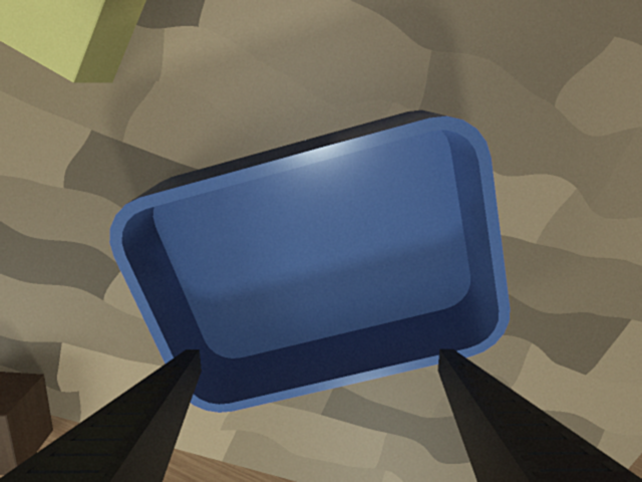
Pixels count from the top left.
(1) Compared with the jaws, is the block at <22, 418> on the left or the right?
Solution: left
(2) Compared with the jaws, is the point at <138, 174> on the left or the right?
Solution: left
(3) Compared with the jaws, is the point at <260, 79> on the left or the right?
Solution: left
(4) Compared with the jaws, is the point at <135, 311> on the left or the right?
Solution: left
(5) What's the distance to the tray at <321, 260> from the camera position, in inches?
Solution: 8.6 in
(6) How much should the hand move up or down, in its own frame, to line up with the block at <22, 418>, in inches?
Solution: 3.4 in down
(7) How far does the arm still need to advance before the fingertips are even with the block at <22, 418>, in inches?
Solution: 3.0 in
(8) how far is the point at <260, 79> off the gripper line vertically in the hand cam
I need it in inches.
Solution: 3.3 in up
